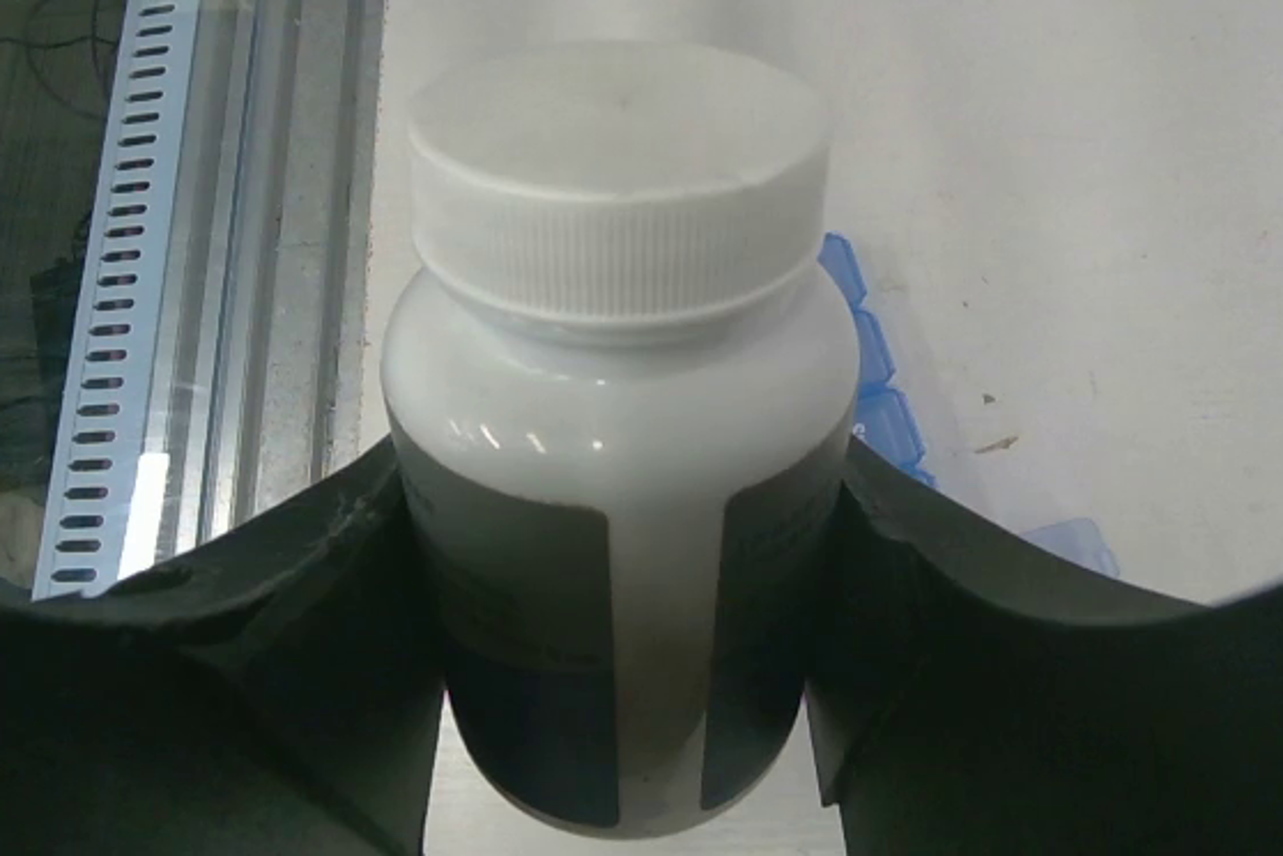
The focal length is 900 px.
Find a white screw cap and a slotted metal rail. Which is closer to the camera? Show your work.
White screw cap: pixel (621, 201), depth ≈ 6.8 cm
Slotted metal rail: pixel (196, 212), depth ≈ 37.9 cm
Depths: 6.8 < 37.9
Closer to the camera: white screw cap
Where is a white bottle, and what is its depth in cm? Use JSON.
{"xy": [621, 442], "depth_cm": 7.7}
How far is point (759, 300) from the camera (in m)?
0.076
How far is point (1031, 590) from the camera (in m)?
0.073
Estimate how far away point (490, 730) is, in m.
0.107
